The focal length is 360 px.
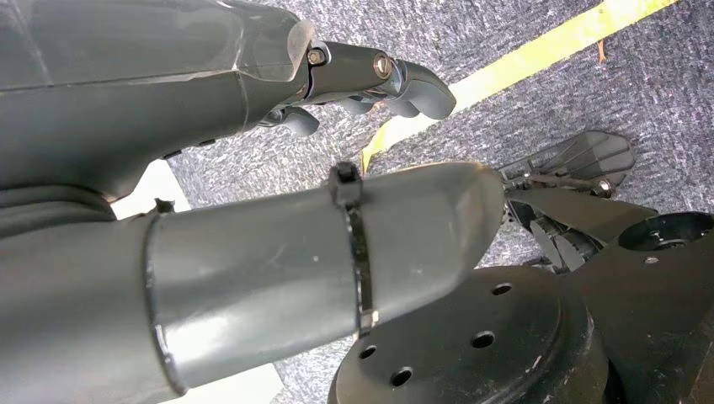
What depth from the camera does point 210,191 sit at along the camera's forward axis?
3.428 ft

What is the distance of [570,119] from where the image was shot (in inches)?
21.95

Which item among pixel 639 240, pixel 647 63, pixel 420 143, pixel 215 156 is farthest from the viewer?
pixel 215 156

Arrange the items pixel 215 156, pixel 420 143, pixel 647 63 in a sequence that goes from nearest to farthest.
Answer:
1. pixel 647 63
2. pixel 420 143
3. pixel 215 156

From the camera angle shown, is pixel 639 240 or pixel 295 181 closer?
pixel 639 240

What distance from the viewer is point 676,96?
489mm

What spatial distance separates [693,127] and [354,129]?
0.534m

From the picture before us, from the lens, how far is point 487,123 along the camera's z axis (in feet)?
2.032

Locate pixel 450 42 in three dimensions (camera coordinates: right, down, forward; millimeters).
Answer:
(156, -261, 603)

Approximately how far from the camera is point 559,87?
549 millimetres

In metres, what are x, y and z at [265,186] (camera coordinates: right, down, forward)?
(-0.236, -0.033, 0.933)

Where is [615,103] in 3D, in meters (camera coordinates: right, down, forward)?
(0.374, -0.140, 0.523)

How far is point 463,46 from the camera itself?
596 mm

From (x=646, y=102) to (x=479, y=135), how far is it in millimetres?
233

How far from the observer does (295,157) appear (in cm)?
85.0

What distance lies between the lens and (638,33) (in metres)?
0.484

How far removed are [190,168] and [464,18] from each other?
833mm

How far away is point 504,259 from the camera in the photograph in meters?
0.703

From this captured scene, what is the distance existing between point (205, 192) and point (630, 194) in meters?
1.000

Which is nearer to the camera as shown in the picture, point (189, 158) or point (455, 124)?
point (455, 124)

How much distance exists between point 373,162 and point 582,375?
0.652 metres

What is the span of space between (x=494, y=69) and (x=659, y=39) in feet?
0.684

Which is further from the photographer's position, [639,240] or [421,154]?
[421,154]
